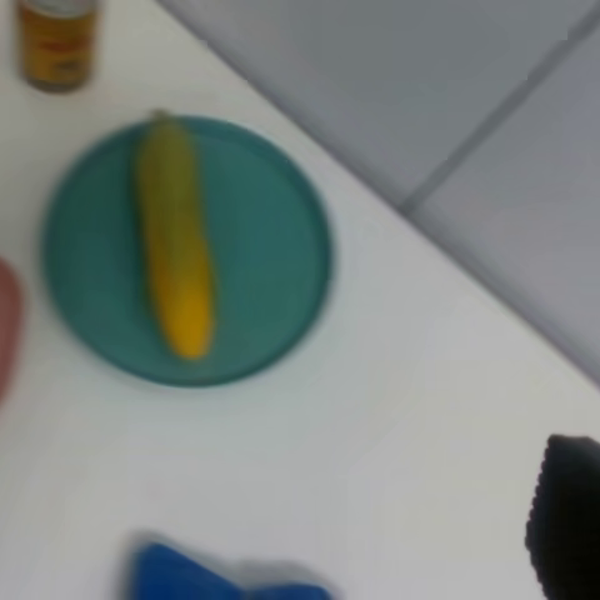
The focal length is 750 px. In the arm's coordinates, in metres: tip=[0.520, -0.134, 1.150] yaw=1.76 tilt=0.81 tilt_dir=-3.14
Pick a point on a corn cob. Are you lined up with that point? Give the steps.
Corn cob: pixel (173, 250)
Where the gripper would land, going straight down: (90, 598)
Gap right in the image ≈ 0.043 m
Gap up in the image ≈ 0.232 m
Image right, in the arm's axes = (cos(yaw), sin(yaw)) = (cos(1.76), sin(1.76)) = (-0.188, 0.982)
Image up, in the arm's axes = (-sin(yaw), cos(yaw)) = (-0.982, -0.188)
Move = gap right × image right + gap up × image up = 0.043 × (-0.188, 0.982) + 0.232 × (-0.982, -0.188) = (-0.236, -0.001) m
Target = tip + move = (0.520, -0.134) + (-0.236, -0.001) = (0.284, -0.135) m
Distance to move = √((-0.236)² + (-0.001)²) = 0.236 m
Lined up (within 0.02 m)? 0.236 ≥ 0.02, so no
